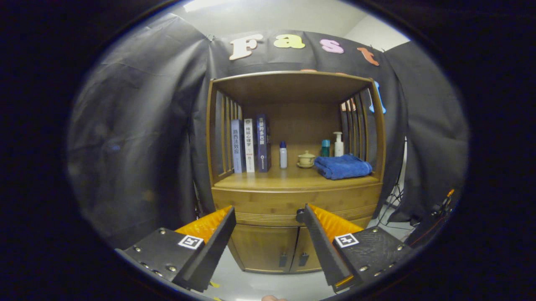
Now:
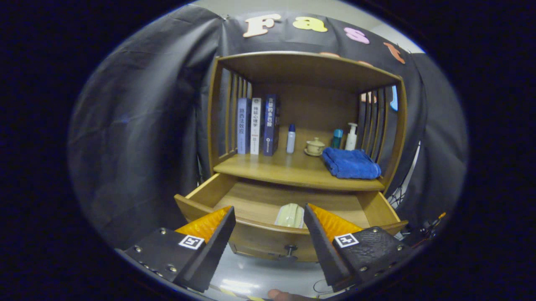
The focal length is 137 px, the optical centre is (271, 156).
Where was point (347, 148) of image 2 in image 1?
[336, 155]
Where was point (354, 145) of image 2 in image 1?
[342, 152]
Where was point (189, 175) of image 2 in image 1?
[187, 200]
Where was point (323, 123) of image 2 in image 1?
[311, 137]
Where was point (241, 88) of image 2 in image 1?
[232, 111]
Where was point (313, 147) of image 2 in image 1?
[305, 159]
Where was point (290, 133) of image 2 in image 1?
[282, 150]
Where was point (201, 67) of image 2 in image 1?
[191, 92]
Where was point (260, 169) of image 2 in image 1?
[258, 182]
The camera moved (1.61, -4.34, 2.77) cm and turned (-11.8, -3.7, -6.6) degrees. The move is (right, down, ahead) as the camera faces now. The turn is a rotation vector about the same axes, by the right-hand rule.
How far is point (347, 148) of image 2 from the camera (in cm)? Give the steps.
In image 1: (336, 155)
Lens distortion: too large to triangulate
Estimated depth ≈ 53.7 cm
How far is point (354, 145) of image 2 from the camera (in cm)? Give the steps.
In image 1: (342, 152)
Lens distortion: too large to triangulate
Estimated depth ≈ 52.1 cm
